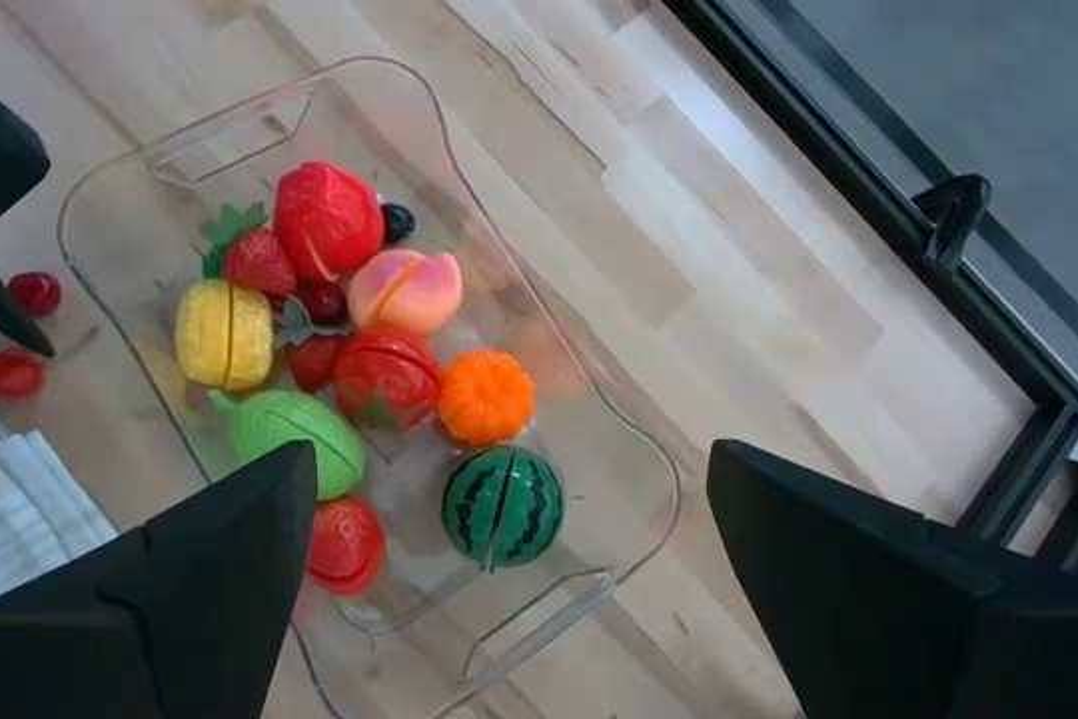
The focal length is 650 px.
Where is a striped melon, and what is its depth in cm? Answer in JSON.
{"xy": [504, 506], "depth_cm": 30.4}
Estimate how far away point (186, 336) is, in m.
0.312
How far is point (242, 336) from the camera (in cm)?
31.5
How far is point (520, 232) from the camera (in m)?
0.405
